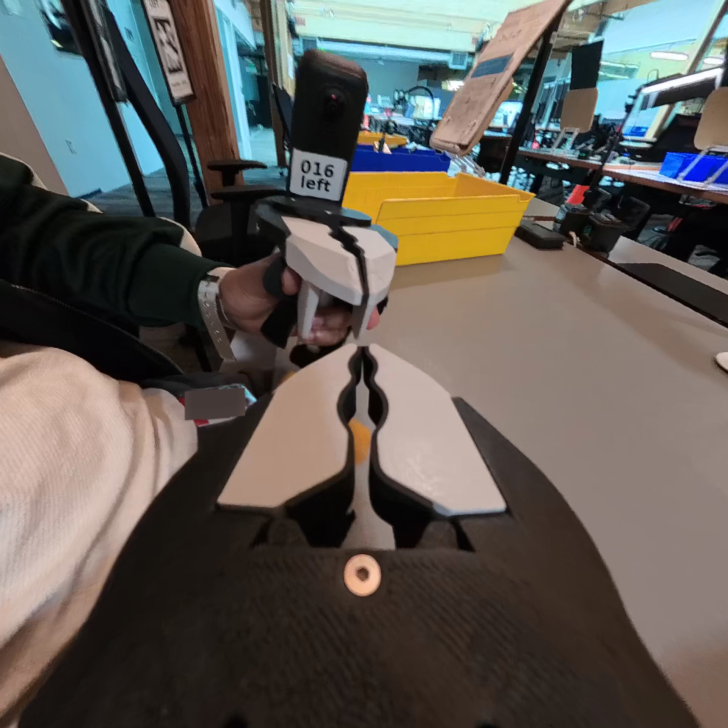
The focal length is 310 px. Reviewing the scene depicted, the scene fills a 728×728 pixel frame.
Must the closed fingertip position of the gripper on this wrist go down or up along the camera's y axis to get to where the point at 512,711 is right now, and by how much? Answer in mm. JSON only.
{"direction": "down", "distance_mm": 50}

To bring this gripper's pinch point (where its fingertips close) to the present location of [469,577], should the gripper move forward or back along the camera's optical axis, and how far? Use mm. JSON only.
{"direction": "back", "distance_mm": 95}

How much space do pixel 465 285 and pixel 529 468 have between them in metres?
0.429

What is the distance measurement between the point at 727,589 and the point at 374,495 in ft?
0.800

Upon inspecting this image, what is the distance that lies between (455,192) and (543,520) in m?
0.743

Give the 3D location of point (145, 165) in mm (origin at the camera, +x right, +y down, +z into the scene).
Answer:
(-3163, -2872, 4419)

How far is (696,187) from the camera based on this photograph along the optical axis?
1.407 meters

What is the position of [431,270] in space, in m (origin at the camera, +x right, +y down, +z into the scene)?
(0.110, -0.152, 0.496)

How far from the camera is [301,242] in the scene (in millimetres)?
147

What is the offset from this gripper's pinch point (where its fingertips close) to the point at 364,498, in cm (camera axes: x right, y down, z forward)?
(0.0, 9.6, 5.6)

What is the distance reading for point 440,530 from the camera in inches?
2.38

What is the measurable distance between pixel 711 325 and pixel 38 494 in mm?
693

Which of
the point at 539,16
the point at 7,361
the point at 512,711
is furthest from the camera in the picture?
the point at 539,16

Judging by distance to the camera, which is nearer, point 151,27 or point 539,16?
point 539,16

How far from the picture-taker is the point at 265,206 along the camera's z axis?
0.644 ft

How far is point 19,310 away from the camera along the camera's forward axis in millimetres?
247

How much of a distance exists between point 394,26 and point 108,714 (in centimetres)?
724.4

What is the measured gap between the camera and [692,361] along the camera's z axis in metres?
0.342

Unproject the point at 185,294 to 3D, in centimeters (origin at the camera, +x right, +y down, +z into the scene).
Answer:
(-16.3, -6.3, 27.9)

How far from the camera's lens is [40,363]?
228mm

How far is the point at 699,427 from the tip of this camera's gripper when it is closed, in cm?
32.4

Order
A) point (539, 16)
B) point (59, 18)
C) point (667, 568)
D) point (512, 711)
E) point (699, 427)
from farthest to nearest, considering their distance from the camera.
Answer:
point (59, 18) → point (539, 16) → point (699, 427) → point (667, 568) → point (512, 711)

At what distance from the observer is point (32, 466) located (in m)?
0.169

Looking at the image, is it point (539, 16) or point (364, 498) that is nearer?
point (364, 498)

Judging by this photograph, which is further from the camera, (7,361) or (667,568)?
(7,361)

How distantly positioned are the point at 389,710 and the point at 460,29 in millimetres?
7323

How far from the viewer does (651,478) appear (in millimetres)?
225
